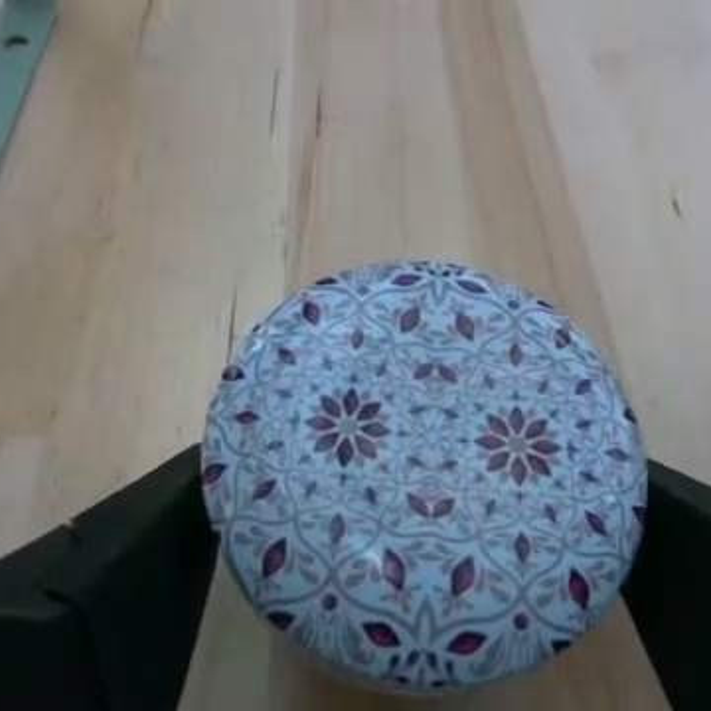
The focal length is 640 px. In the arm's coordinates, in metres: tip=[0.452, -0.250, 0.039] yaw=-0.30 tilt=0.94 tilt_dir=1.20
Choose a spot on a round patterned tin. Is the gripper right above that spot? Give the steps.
Round patterned tin: pixel (421, 469)
Spot straight below the gripper: (412, 473)
Error right in the picture ≈ -0.004 m
Error up in the picture ≈ -0.011 m
Picture right, in the arm's axes = (cos(yaw), sin(yaw)) = (cos(-0.30), sin(-0.30)) = (0.955, -0.296)
Picture up, in the arm's axes = (-sin(yaw), cos(yaw)) = (0.296, 0.955)
Move = error right * picture right + error up * picture up = -0.004 * (0.955, -0.296) + (-0.011) * (0.296, 0.955) = (-0.007, -0.009) m
Target = tip + move = (0.452, -0.250) + (-0.007, -0.009) = (0.445, -0.259) m
Distance to move = sqrt((-0.007)^2 + (-0.009)^2) = 0.011 m
Lined up (within 0.02 m)? 0.011 < 0.02, so yes
